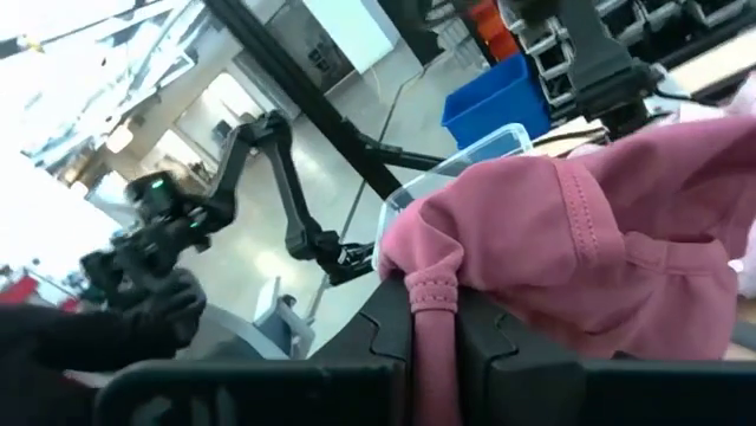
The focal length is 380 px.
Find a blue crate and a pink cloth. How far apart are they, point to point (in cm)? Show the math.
Blue crate: at (500, 99), depth: about 208.1 cm
Pink cloth: at (612, 297), depth: about 10.3 cm
Gap in the image plane: about 88.2 cm
Depth gap = 208.1 - 10.3 = 197.8 cm
Straight-line distance = sqrt(gap in the image plane^2 + depth gap^2) = sqrt(88.2^2 + 197.8^2) = 216.6 cm
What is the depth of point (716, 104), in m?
0.511
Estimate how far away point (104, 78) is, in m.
4.530
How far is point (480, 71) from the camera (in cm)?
260.6
